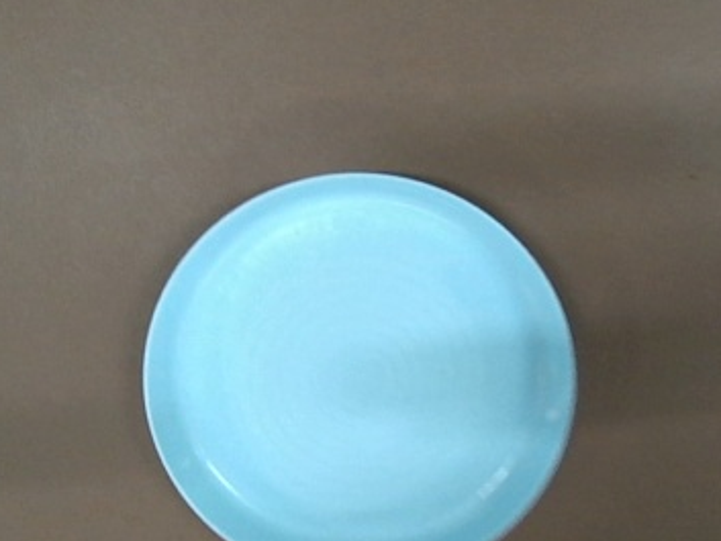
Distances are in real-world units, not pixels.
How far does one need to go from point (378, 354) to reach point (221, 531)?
107 mm

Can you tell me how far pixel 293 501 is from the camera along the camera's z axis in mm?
361

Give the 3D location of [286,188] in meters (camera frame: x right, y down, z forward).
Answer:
(-0.029, -0.033, 0.332)

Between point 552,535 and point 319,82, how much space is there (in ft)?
0.77

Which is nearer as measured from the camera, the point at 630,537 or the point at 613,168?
the point at 613,168

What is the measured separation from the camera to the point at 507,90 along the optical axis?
339mm

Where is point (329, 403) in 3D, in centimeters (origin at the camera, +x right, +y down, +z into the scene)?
(-1.3, 6.0, 35.4)

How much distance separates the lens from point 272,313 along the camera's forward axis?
34.8 cm

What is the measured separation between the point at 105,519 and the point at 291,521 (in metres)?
0.09

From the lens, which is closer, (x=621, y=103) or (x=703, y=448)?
(x=621, y=103)

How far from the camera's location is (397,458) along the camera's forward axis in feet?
1.17

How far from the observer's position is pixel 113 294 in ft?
1.17

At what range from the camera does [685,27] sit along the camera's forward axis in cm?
33.3

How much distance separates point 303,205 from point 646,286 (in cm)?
15.6

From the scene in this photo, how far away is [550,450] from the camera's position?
0.35 metres

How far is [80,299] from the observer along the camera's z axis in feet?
1.17

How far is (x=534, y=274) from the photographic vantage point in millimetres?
335

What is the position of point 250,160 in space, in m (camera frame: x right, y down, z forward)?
(-0.046, -0.046, 0.346)

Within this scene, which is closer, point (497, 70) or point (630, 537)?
point (497, 70)

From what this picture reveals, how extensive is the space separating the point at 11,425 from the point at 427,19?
0.26 m

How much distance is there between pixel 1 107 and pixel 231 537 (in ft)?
0.68
